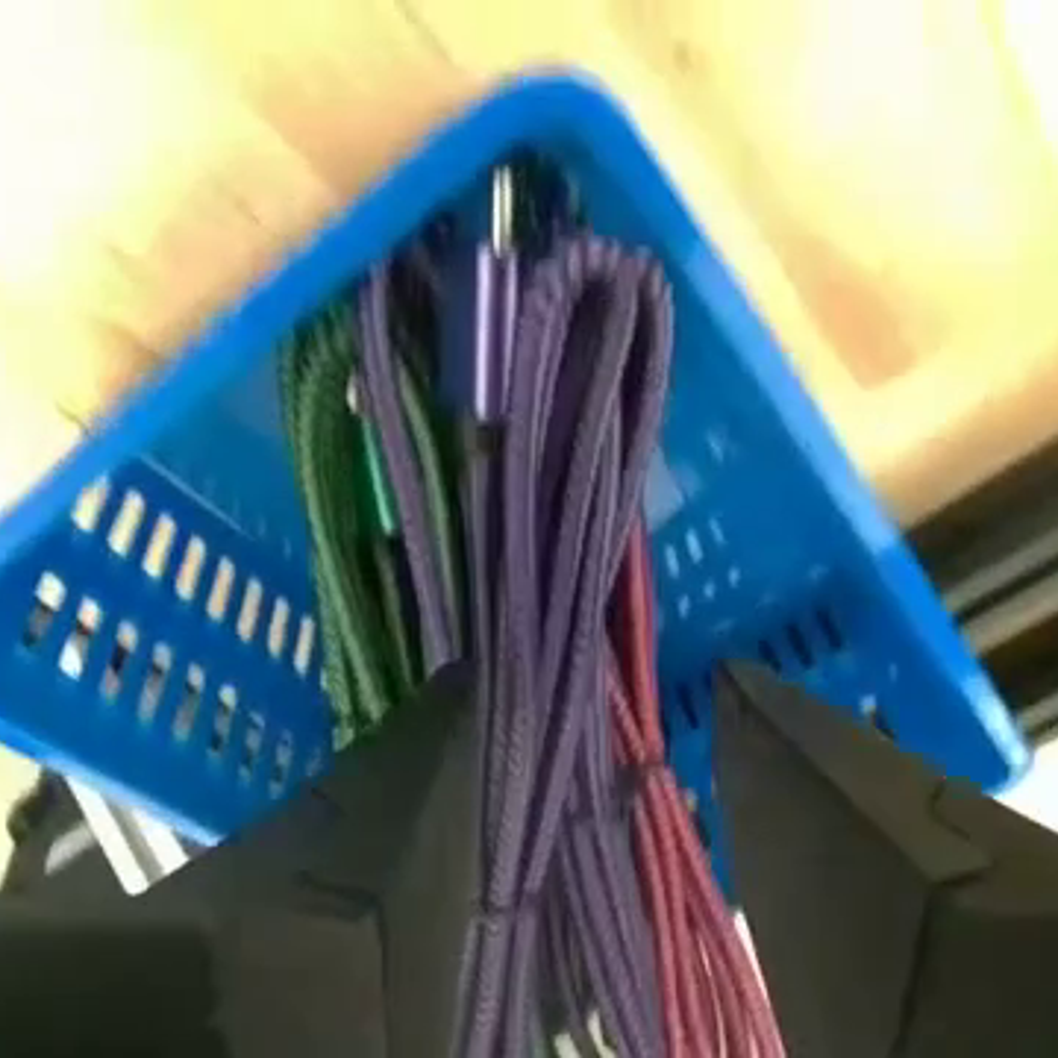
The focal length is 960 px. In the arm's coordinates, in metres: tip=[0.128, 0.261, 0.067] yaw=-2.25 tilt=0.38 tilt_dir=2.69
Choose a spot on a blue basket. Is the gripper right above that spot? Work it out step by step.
Blue basket: at (57, 630)
Spot straight below the gripper: (582, 576)
Offset right in the image ≈ -0.078 m
Offset up in the image ≈ -0.022 m
Image right, in the arm's axes = (cos(yaw), sin(yaw)) = (cos(-2.25), sin(-2.25)) = (-0.628, -0.778)
Image up, in the arm's axes = (-sin(yaw), cos(yaw)) = (0.778, -0.628)
Move = offset right × image right + offset up × image up = -0.078 × (-0.628, -0.778) + (-0.022) × (0.778, -0.628) = (0.032, 0.074) m
Goal = tip + move = (0.128, 0.261) + (0.032, 0.074) = (0.160, 0.335) m
Distance to move = √(0.032² + 0.074²) = 0.081 m
Lined up (within 0.02 m)? 0.081 ≥ 0.02, so no
